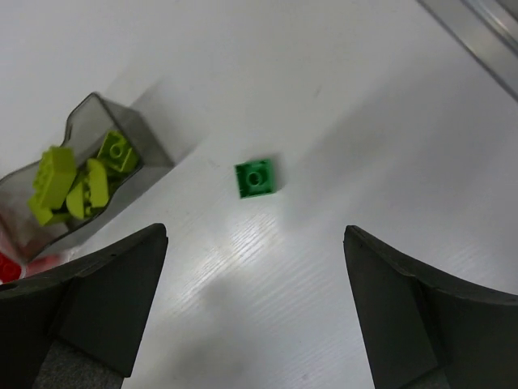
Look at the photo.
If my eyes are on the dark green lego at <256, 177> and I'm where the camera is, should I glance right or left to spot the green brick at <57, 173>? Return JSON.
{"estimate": "left"}
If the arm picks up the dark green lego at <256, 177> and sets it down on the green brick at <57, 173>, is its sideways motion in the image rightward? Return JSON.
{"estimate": "no"}
